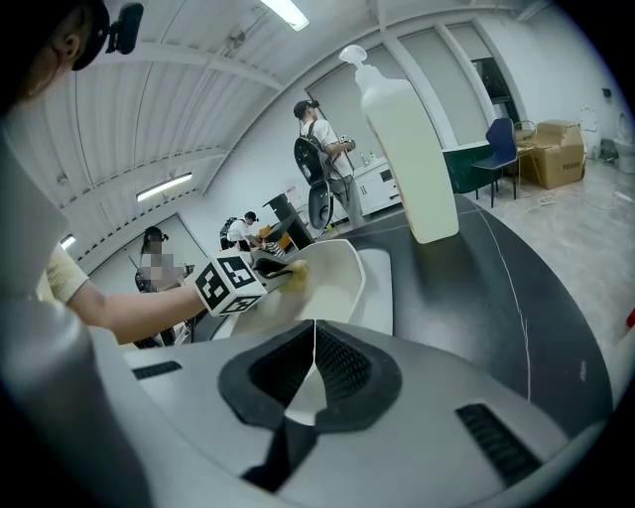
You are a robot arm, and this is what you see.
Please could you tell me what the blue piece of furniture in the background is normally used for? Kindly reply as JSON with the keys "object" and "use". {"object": "chair", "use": "sitting on"}
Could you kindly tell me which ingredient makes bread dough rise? Yeast
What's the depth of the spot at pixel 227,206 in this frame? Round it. 4.11 m
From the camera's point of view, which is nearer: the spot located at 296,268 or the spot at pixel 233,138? the spot located at 296,268
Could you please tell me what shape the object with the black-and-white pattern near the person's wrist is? It is shaped like a cube.
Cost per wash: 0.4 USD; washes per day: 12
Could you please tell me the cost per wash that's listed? The listed cost per wash is 0.4 USD.
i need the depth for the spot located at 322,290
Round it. 0.36 m
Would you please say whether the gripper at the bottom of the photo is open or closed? The gripper looks closed, with its two black fingers meeting at the tips.
